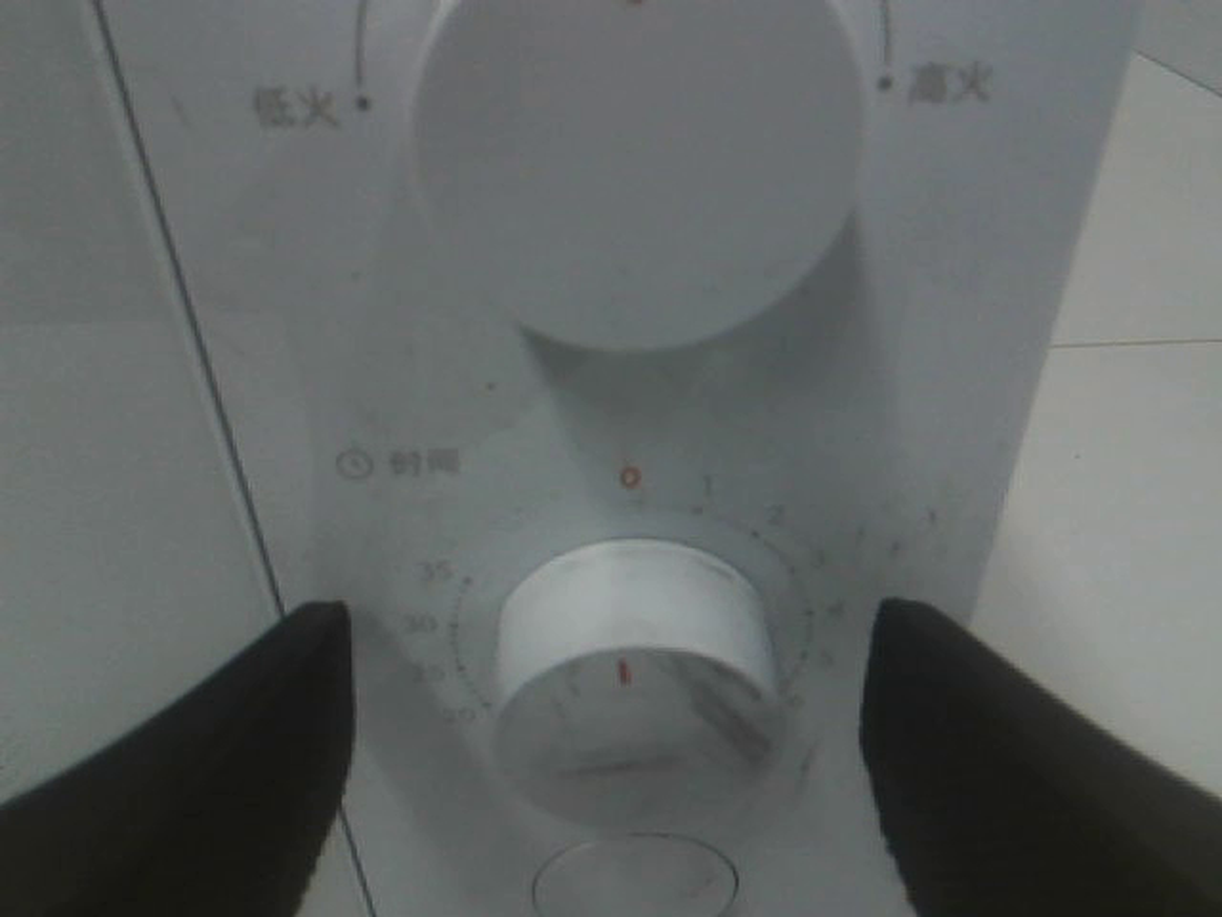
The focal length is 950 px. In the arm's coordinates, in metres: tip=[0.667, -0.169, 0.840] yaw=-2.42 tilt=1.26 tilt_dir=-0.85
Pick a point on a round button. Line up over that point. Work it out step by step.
Round button: pixel (634, 167)
Where the gripper would land: (612, 669)
Error right in the image ≈ 0.002 m
Error up in the image ≈ -0.003 m
Image right, in the arm's axes = (cos(yaw), sin(yaw)) = (cos(-2.42), sin(-2.42)) = (-0.751, -0.661)
Image up, in the arm's axes = (-sin(yaw), cos(yaw)) = (0.661, -0.751)
Move = error right · image right + error up · image up = 0.002 · (-0.751, -0.661) + (-0.003) · (0.661, -0.751) = (-0.003, 0.001) m
Target = tip + move = (0.667, -0.169) + (-0.003, 0.001) = (0.664, -0.168) m
Distance to move = √((-0.003)² + 0.001²) = 0.003 m
Lined up before moving (within 0.02 m)? 0.003 < 0.02, so yes
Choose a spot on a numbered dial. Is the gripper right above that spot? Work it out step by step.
Numbered dial: pixel (638, 717)
Where the gripper would land: (612, 669)
Error right in the image ≈ 0.003 m
Error up in the image ≈ -0.006 m
Image right, in the arm's axes = (cos(yaw), sin(yaw)) = (cos(-2.42), sin(-2.42)) = (-0.751, -0.661)
Image up, in the arm's axes = (-sin(yaw), cos(yaw)) = (0.661, -0.751)
Move = error right · image right + error up · image up = 0.003 · (-0.751, -0.661) + (-0.006) · (0.661, -0.751) = (-0.006, 0.003) m
Target = tip + move = (0.667, -0.169) + (-0.006, 0.003) = (0.661, -0.166) m
Distance to move = √((-0.006)² + 0.003²) = 0.007 m
Lined up (within 0.02 m)? 0.007 < 0.02, so yes
